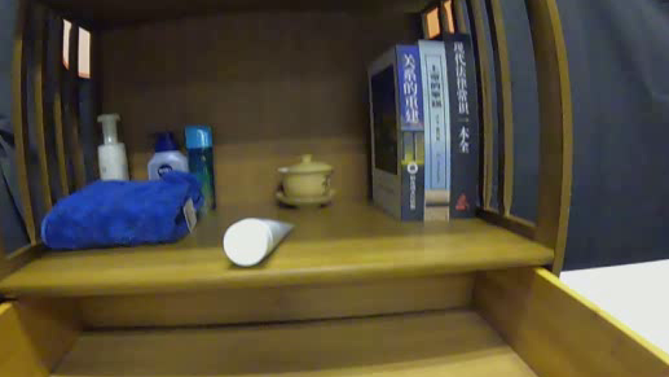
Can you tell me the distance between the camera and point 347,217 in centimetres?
55.5

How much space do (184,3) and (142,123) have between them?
22.8cm

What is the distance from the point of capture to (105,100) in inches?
23.65

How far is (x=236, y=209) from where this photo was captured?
61.5 centimetres

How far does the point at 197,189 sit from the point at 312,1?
14.65 inches

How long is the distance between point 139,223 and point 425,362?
351mm

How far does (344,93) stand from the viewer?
66.2 cm

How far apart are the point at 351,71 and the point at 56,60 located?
0.448 meters

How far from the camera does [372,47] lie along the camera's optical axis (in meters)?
0.657

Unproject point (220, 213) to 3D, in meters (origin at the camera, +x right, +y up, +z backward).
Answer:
(-0.160, -0.037, -0.583)

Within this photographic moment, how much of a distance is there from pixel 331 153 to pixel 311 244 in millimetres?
281

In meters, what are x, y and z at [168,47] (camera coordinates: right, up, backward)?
(-0.248, 0.269, -0.606)

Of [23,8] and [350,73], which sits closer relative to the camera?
[23,8]

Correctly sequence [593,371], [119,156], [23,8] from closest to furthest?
[593,371]
[23,8]
[119,156]

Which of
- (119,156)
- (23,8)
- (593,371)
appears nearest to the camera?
(593,371)

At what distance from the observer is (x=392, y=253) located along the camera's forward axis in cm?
39.4

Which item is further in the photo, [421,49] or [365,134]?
[365,134]

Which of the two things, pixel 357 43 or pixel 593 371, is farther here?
pixel 357 43

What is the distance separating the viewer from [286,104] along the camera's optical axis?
65.0 cm

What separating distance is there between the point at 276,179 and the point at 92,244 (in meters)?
0.320

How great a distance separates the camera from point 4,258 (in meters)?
0.332

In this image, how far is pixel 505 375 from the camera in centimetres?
36.5

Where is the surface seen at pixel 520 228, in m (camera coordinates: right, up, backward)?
(0.213, -0.043, -0.450)
